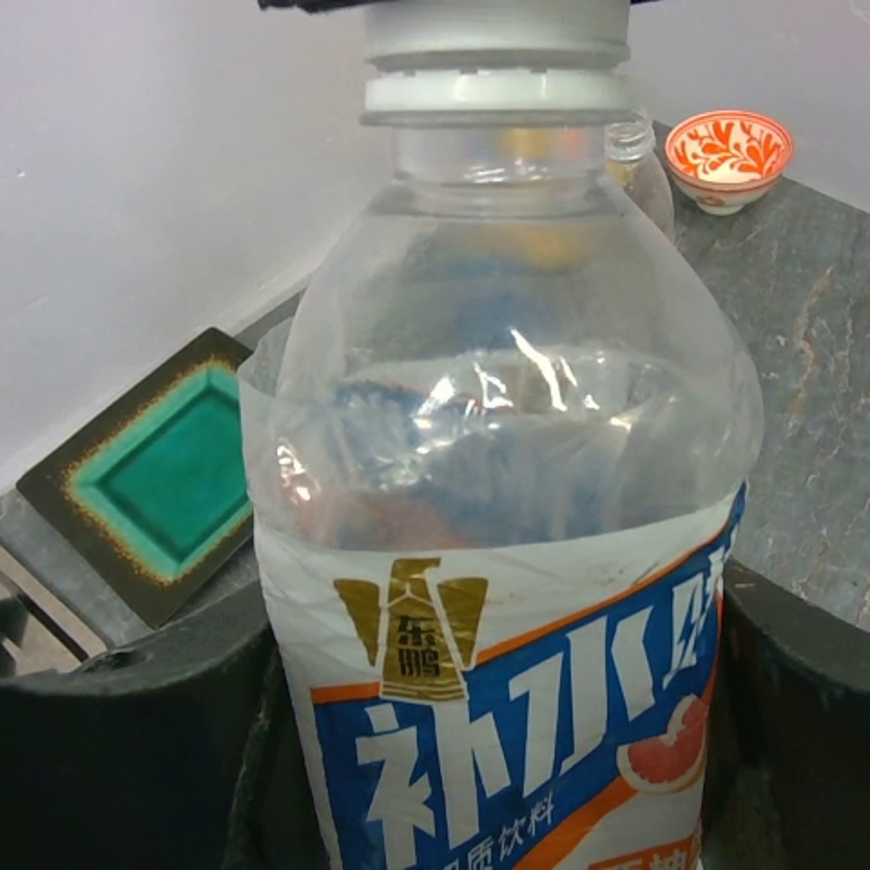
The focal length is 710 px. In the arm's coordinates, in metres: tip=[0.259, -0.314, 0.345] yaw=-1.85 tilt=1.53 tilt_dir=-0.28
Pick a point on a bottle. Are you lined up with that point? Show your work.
Bottle: at (501, 415)
Where the gripper would land if it went straight down: (517, 526)
Offset right in the image ≈ 0.008 m (measured parallel to the ground, though from here the point appears left of the landing spot)
Offset up in the image ≈ -0.032 m (measured parallel to the ground, though from here the point appears above the landing spot)
Image right, in the arm's axes = (cos(yaw), sin(yaw)) = (cos(-1.85), sin(-1.85)) = (-0.276, -0.961)
Image up, in the arm's axes = (-sin(yaw), cos(yaw)) = (0.961, -0.276)
Move = offset right * image right + offset up * image up = 0.008 * (-0.276, -0.961) + (-0.032) * (0.961, -0.276) = (-0.033, 0.001) m
Target = tip + move = (0.259, -0.314) + (-0.033, 0.001) = (0.226, -0.313) m
Length of the move = sqrt((-0.033)^2 + 0.001^2) = 0.033 m
Lined up (within 0.02 m)? 0.033 >= 0.02, so no
